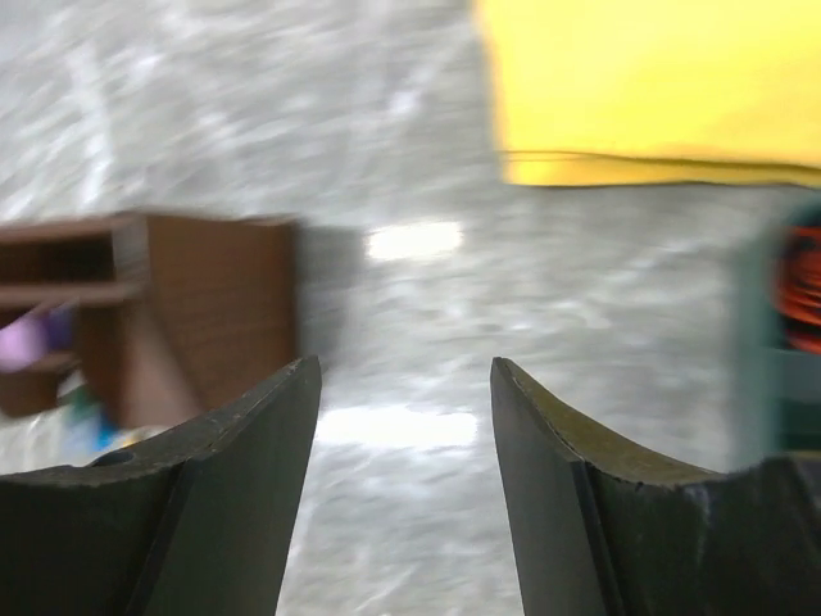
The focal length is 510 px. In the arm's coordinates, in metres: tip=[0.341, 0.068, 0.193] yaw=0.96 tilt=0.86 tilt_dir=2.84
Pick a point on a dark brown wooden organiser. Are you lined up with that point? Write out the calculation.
Dark brown wooden organiser: at (184, 300)
Where the gripper would land, going straight down: (508, 316)
Gap right in the image ≈ -0.145 m
Gap up in the image ≈ 0.013 m
Image right, in the arm's axes = (cos(yaw), sin(yaw)) = (cos(0.96), sin(0.96)) = (0.574, 0.819)
Image up, in the arm's axes = (-sin(yaw), cos(yaw)) = (-0.819, 0.574)
Move = gap right * image right + gap up * image up = -0.145 * (0.574, 0.819) + 0.013 * (-0.819, 0.574) = (-0.094, -0.111) m
New position = tip + move = (0.341, 0.068) + (-0.094, -0.111) = (0.247, -0.043) m
Distance to move = sqrt((-0.094)^2 + (-0.111)^2) = 0.145 m
Lined up (within 0.02 m)? 0.145 >= 0.02, so no
